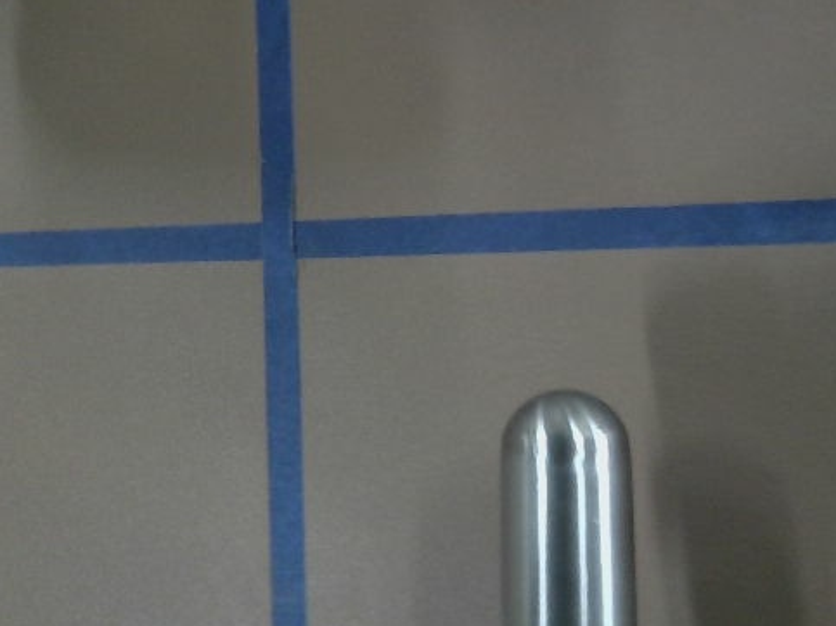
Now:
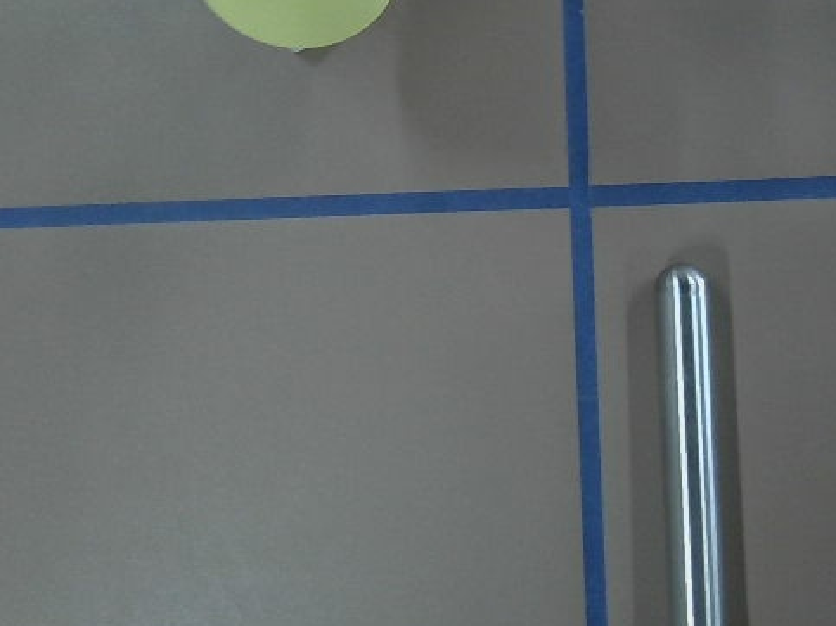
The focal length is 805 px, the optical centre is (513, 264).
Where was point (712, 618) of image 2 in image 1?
out of view
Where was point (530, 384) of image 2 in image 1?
[198, 565]
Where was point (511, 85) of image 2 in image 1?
[175, 52]
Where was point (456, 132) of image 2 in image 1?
[93, 132]
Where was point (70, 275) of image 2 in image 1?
out of view
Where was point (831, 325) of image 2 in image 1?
[723, 493]
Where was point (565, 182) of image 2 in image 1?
[255, 215]
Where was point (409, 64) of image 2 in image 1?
[30, 26]
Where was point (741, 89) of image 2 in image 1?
[552, 43]
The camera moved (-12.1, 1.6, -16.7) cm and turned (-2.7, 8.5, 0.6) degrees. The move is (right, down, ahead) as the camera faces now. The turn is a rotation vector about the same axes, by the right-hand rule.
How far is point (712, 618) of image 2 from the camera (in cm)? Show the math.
Match in image 1: out of view, so can't triangulate
Depth by eye ≈ 35.2 cm
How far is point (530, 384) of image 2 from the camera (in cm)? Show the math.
Match in image 1: (198, 565)
Lens distortion: small
With the camera's turn undone = (198, 565) rotated by (2.7, -8.5, -0.6) degrees = (61, 547)
Disparity in x = 61 − 530 = -469 px
Pixels from centre = 61 − 513 = -452 px
Depth = (focal length × move right − pixels from centre × move ahead) / disparity = (805 × (-12.1) − (-452) × (-16.7)) / (-469) = (-9740.5 − 7548.4) / (-469) = -17288.9 / (-469) = 36.9 cm
